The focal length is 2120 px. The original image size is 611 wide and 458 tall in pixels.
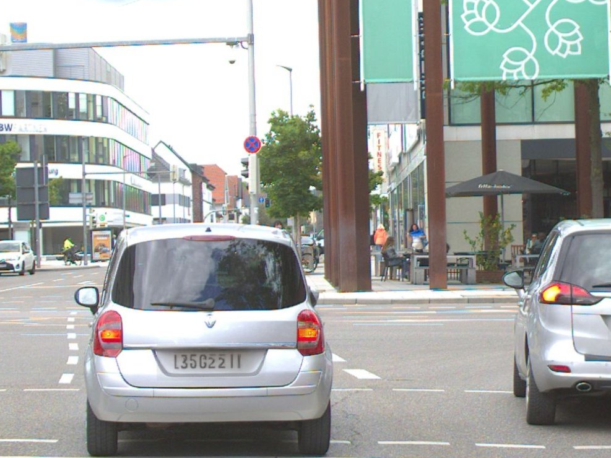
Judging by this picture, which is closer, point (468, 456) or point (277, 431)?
point (277, 431)

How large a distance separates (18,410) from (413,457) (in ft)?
15.8

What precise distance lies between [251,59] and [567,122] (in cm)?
1910

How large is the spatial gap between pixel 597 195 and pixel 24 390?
1725 inches

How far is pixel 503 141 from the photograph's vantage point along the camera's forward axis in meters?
62.6

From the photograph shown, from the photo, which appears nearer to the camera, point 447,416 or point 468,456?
point 468,456

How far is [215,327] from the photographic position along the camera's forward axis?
13.5 meters

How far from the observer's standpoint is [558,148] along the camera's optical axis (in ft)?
212

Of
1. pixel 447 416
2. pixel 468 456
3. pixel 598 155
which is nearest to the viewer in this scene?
pixel 468 456

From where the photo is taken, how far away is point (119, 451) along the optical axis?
13.9 metres

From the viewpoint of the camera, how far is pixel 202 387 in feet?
44.0

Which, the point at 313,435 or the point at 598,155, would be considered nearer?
the point at 313,435

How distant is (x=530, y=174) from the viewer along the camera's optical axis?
6449 cm

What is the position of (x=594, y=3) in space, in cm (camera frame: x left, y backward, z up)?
(-648, -4760, 502)

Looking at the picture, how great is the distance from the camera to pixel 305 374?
44.4 feet

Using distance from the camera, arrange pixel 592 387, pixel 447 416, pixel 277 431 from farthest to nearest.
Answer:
pixel 447 416 → pixel 592 387 → pixel 277 431

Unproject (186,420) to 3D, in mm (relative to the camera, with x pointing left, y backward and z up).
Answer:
(753, -13462, -1208)

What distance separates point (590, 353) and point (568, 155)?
48717 millimetres

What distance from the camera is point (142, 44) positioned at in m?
48.0

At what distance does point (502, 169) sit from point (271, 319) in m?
51.5

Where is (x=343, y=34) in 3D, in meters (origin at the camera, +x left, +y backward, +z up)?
(-1.03, -57.85, 5.24)

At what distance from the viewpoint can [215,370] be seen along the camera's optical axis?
44.4ft

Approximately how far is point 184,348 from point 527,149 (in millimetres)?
51705
